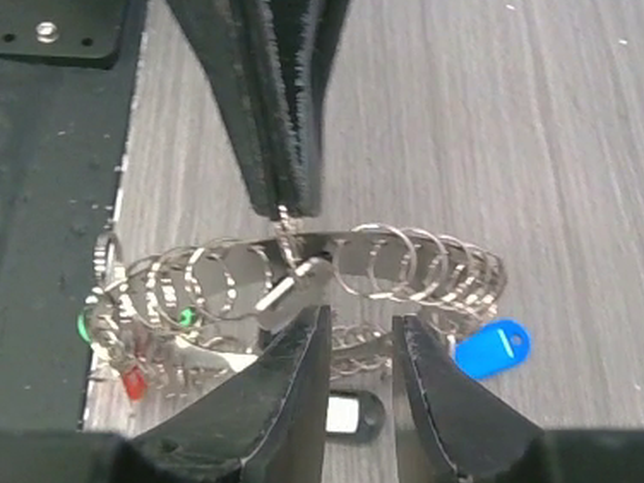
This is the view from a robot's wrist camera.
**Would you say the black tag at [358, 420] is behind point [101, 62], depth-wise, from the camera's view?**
No.

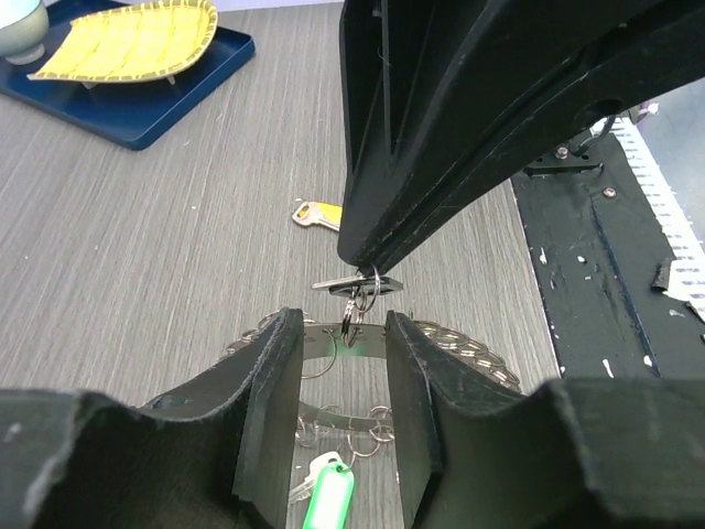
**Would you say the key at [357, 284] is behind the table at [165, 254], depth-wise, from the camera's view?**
No.

